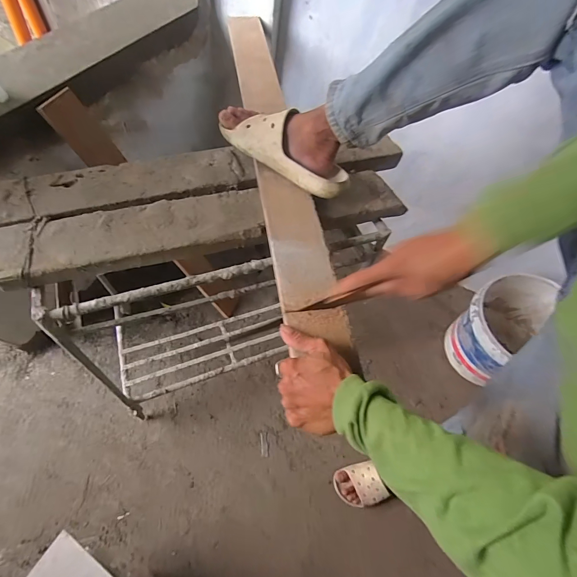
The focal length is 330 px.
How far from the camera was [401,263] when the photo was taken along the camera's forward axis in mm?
395

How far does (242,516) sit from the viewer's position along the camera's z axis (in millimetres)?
989

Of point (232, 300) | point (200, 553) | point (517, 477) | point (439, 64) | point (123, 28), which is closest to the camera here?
point (517, 477)

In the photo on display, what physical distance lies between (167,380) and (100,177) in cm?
71.3

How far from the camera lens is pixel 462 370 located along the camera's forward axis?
48.64 inches

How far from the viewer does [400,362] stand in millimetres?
1253

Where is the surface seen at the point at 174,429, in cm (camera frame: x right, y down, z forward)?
(-35.7, 43.2, 103.6)

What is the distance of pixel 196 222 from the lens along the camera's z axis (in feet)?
1.810

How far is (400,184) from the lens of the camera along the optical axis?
1.075 metres

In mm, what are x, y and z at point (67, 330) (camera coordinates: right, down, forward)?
(-363, 67, 523)

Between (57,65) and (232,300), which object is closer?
(57,65)

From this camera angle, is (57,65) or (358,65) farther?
(358,65)

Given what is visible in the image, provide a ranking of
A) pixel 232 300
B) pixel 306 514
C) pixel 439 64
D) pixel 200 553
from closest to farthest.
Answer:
pixel 439 64
pixel 200 553
pixel 306 514
pixel 232 300

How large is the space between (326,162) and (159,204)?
0.989 ft

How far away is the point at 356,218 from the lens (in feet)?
2.021

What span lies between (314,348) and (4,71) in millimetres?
899

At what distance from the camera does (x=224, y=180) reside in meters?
0.598

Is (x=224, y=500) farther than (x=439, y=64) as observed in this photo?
Yes

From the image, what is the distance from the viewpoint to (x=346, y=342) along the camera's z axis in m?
0.471

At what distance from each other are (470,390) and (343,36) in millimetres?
1192

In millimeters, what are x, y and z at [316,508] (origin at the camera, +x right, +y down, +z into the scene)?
(75, 648, 1043)

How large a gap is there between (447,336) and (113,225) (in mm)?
1153

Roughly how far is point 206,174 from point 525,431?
0.624m
